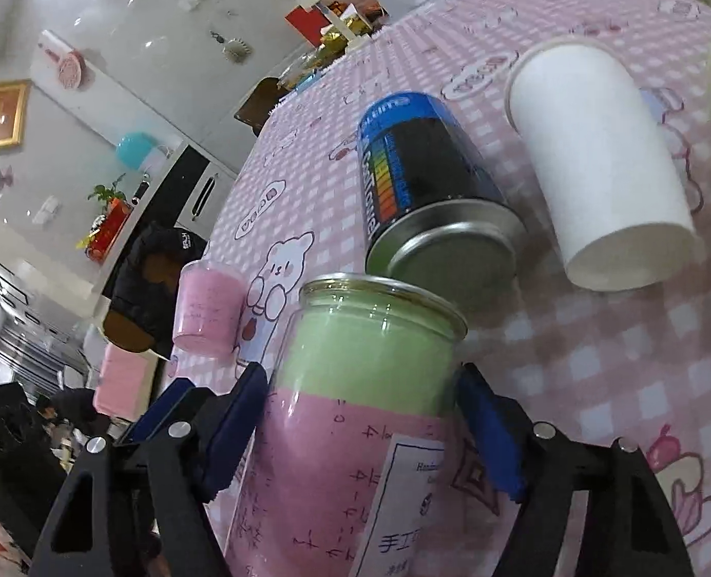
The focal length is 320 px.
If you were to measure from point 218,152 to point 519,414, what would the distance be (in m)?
1.62

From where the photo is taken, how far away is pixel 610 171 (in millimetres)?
67

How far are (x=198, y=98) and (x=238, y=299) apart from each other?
4.372ft

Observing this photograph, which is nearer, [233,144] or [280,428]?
[280,428]

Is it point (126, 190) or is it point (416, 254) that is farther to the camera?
point (126, 190)

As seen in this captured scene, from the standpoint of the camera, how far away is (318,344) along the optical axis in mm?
94

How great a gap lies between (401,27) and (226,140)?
110.2cm

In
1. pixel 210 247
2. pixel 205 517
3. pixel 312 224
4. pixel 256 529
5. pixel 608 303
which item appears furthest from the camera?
pixel 210 247

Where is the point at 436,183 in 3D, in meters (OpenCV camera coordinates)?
(0.027, -0.035, 0.100)

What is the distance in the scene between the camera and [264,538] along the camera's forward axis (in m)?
0.07

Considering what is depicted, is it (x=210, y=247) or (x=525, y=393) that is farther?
(x=210, y=247)

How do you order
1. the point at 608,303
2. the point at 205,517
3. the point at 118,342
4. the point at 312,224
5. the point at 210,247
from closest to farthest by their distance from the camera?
the point at 205,517, the point at 608,303, the point at 312,224, the point at 210,247, the point at 118,342

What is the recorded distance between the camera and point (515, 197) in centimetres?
15.0

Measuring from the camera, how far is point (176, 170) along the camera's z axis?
1.18 meters

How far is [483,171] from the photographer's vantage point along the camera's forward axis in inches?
4.30

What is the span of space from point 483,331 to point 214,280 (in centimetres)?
21.3

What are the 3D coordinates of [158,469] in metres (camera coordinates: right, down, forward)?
(-0.047, 0.043, 0.055)

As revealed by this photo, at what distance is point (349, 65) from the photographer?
0.52 meters

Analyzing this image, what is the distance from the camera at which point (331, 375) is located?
8.8 cm

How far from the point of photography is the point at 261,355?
0.23 m

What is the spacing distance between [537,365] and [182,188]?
1436mm

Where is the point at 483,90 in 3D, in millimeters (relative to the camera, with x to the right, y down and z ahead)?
(106, -166, 211)

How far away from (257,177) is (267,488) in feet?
1.55
